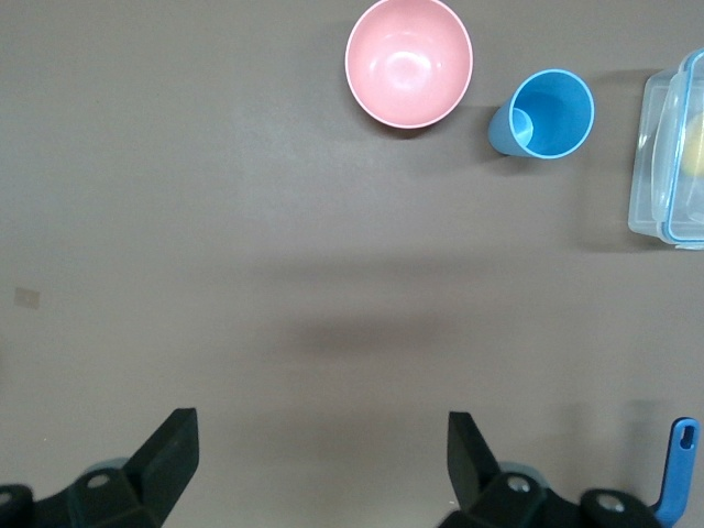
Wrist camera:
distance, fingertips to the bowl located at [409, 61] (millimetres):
437
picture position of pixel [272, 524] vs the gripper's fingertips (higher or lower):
lower
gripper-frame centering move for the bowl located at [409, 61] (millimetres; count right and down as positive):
[76, -253]
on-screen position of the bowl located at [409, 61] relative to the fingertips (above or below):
above
